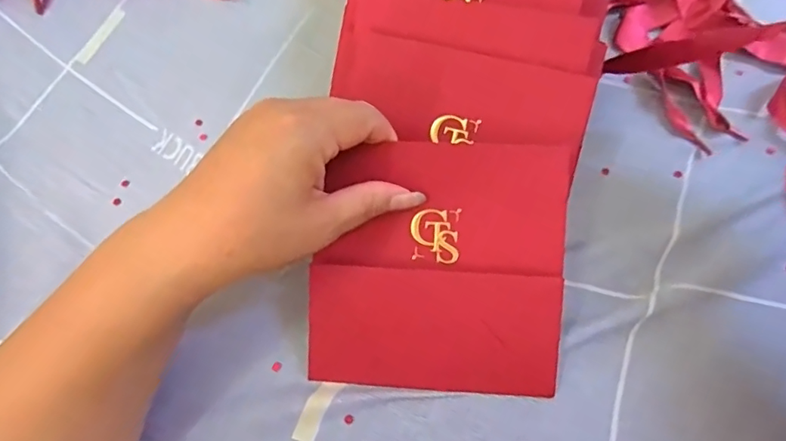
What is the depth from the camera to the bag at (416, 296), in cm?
28.8
